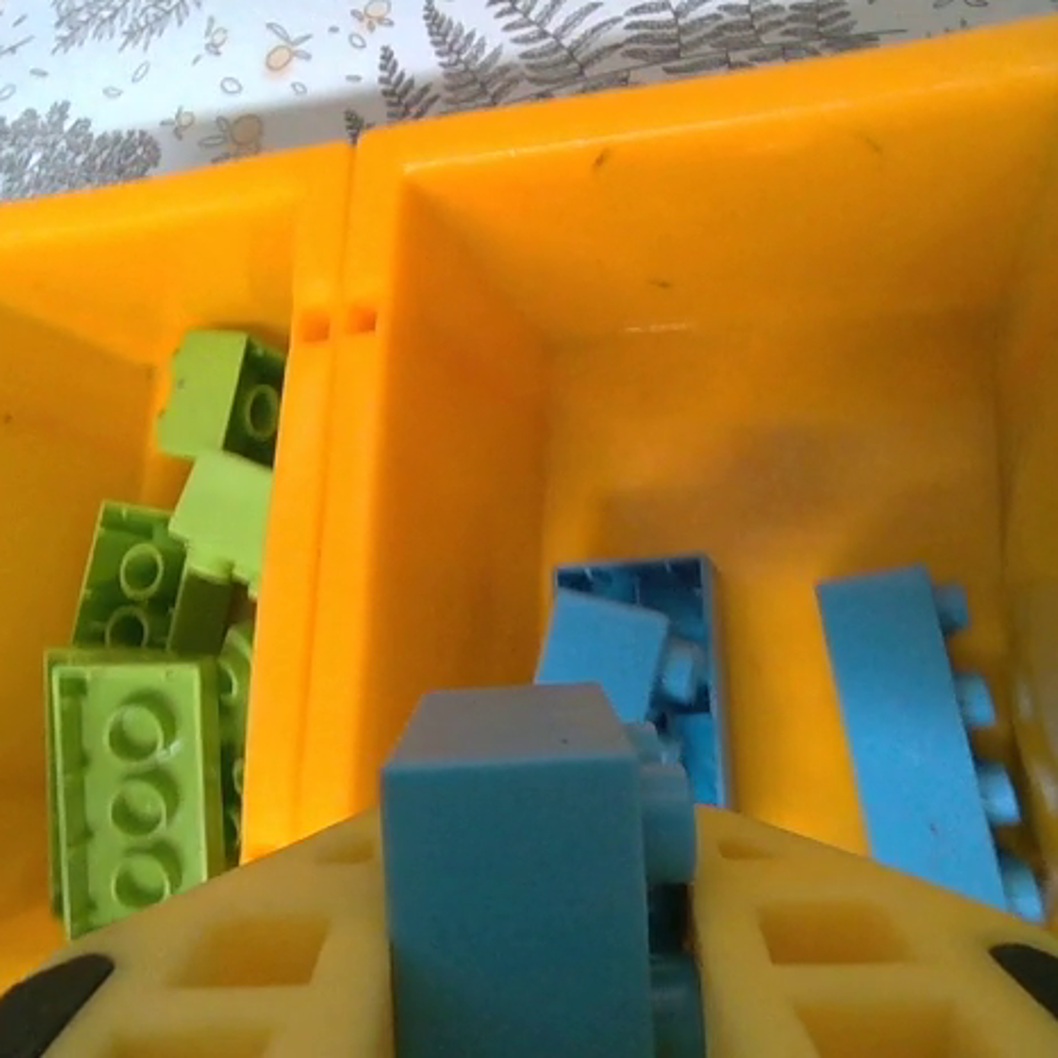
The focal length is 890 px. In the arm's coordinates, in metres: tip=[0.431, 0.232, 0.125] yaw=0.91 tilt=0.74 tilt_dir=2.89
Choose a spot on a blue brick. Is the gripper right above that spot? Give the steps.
Blue brick: at (510, 840)
Going straight down, the gripper lands at: (693, 789)
Gap right in the picture ≈ 0.008 m (as if seen from straight overhead; perspective puts the point's pixel left of the landing spot)
Gap up in the picture ≈ 0.005 m (as if seen from straight overhead; perspective puts the point's pixel below the landing spot)
Picture right, in the arm's axes = (cos(yaw), sin(yaw)) = (cos(0.91), sin(0.91)) = (0.614, 0.790)
Picture up, in the arm's axes = (-sin(yaw), cos(yaw)) = (-0.790, 0.614)
Move = gap right × picture right + gap up × picture up = 0.008 × (0.614, 0.790) + 0.005 × (-0.790, 0.614) = (0.001, 0.009) m
Target = tip + move = (0.431, 0.232) + (0.001, 0.009) = (0.432, 0.241) m
Length of the move = √(0.001² + 0.009²) = 0.009 m
Lined up (within 0.02 m)? 0.009 < 0.02, so yes
